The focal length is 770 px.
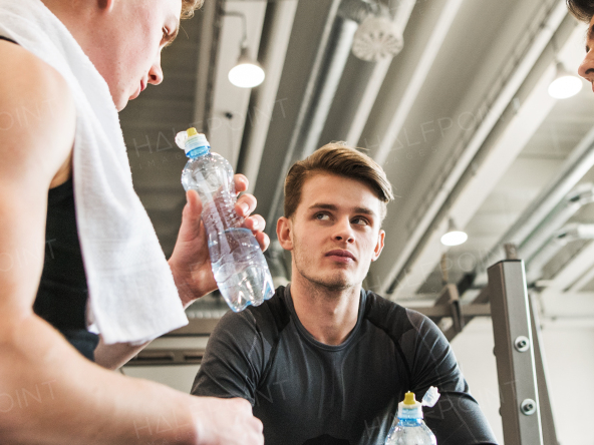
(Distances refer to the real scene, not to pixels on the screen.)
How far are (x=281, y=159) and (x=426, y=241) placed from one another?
5.85 ft

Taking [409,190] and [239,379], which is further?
[409,190]

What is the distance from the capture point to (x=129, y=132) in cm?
613

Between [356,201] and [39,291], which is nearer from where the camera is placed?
[39,291]

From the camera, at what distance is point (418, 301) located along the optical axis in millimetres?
9356

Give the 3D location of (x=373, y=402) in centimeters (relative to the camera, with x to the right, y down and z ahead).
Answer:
(18, 42, 180)

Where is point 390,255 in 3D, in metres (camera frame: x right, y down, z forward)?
(1.04, 0.36, 8.41)

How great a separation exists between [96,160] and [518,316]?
2.07 meters

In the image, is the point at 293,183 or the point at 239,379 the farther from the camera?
the point at 293,183

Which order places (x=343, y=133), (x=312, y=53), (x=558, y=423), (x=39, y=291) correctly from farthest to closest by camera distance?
(x=558, y=423)
(x=343, y=133)
(x=312, y=53)
(x=39, y=291)

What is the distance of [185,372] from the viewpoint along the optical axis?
929 cm

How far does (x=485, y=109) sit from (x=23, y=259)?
17.2ft

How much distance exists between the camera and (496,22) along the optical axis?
5.10 m

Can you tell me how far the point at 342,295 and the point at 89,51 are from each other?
1.00 metres

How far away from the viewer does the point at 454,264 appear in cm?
868

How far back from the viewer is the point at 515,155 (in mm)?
5988

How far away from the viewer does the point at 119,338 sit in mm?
834

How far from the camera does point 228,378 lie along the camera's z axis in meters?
1.68

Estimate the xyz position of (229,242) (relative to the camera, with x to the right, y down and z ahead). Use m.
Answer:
(-0.13, 0.04, 1.50)

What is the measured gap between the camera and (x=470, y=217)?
7.09m

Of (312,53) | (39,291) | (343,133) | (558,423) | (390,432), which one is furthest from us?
(558,423)

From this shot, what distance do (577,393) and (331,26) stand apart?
690 centimetres

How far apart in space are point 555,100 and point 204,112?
244cm
